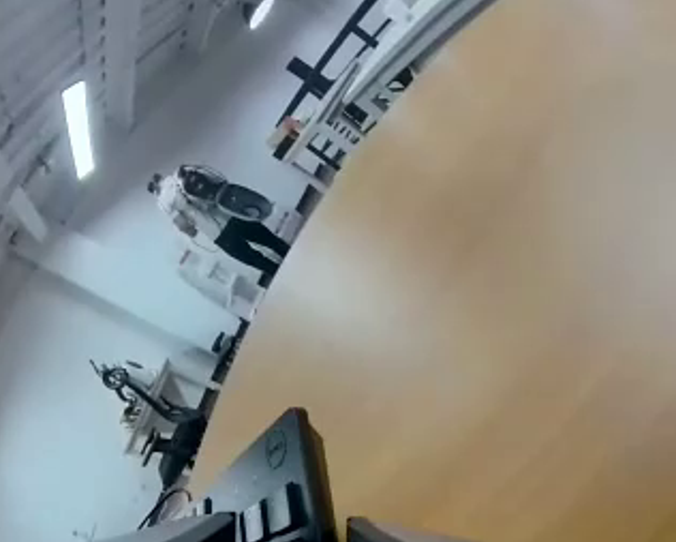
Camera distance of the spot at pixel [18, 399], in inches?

98.8 inches

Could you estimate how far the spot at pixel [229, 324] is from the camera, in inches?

157.4 inches

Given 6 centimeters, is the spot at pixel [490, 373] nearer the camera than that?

No

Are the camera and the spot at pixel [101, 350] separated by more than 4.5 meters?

No

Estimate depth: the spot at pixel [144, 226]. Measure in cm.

375.7 centimeters

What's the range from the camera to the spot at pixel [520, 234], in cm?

18.5 centimeters

